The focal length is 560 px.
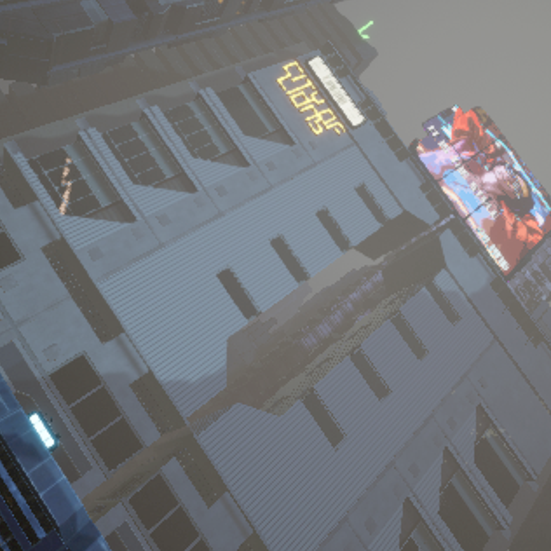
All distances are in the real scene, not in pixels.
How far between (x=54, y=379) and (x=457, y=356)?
3563cm

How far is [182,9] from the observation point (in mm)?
49941

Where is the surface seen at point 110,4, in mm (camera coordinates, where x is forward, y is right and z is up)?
(46707, -13854, 23170)

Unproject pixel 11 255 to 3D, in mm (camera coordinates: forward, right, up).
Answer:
(43487, -18520, 1925)

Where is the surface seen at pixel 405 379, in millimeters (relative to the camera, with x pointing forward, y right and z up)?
(52649, 12275, -9263)

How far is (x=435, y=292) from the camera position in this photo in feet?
189

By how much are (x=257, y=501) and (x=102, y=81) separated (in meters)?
48.6

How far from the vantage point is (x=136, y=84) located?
67.7m

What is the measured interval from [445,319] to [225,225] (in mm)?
24274

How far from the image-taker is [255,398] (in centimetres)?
7644

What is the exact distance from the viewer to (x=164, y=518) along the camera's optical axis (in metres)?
42.4

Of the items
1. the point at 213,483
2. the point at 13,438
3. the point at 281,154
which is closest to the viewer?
the point at 13,438

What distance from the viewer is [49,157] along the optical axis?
46971 millimetres

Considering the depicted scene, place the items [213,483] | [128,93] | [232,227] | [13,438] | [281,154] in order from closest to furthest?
[13,438] → [213,483] → [232,227] → [281,154] → [128,93]

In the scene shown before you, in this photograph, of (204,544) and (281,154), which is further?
(281,154)

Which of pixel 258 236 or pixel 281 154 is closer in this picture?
pixel 258 236

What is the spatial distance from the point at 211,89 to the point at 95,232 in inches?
727

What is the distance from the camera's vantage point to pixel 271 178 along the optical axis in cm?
5370

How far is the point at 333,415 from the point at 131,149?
2864 centimetres

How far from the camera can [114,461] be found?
42305mm

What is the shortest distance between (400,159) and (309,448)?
3344 cm

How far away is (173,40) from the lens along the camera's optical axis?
5327 centimetres

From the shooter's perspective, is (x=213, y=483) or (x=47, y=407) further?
(x=213, y=483)
